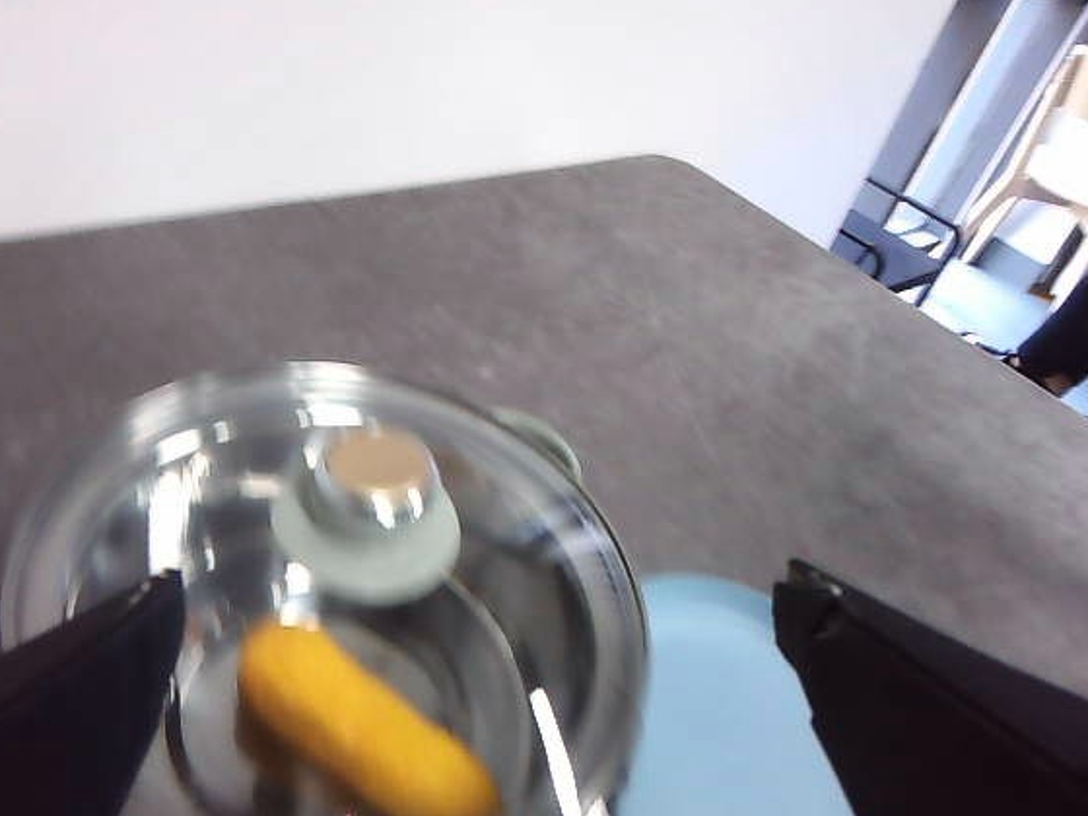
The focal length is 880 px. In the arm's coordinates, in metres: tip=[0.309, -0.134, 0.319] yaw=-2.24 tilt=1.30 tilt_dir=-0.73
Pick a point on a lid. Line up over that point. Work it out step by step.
Lid: pixel (325, 589)
Spot straight below the gripper: below the image
Offset right in the image: about -0.028 m
Offset up in the image: about 0.135 m
Image right, in the arm's axes = (cos(yaw), sin(yaw)) = (cos(-2.24), sin(-2.24)) = (-0.620, -0.784)
Image up, in the arm's axes = (-sin(yaw), cos(yaw)) = (0.784, -0.620)
Move = offset right * image right + offset up * image up = -0.028 * (-0.620, -0.784) + 0.135 * (0.784, -0.620) = (0.123, -0.062) m
New position = tip + move = (0.309, -0.134) + (0.123, -0.062) = (0.432, -0.196) m
Length of the move = sqrt(0.123^2 + (-0.062)^2) = 0.138 m
Lined up before moving (within 0.02 m)? 0.138 >= 0.02, so no
